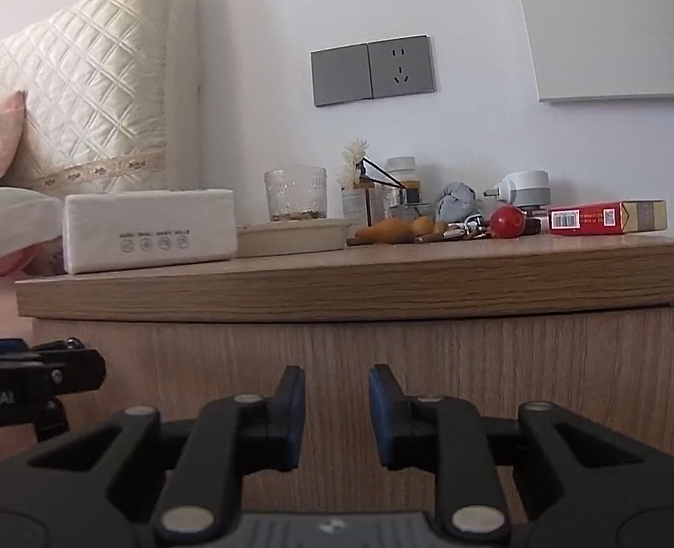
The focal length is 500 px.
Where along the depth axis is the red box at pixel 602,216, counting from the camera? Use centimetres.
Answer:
About 30.1 cm.
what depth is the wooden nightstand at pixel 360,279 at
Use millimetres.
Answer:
About 209 mm.
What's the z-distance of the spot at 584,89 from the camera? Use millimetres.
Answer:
About 551 mm.
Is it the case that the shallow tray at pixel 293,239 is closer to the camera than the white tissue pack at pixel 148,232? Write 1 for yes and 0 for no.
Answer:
0
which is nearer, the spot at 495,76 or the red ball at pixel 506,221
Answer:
The red ball at pixel 506,221.
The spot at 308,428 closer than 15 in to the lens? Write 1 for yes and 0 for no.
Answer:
1
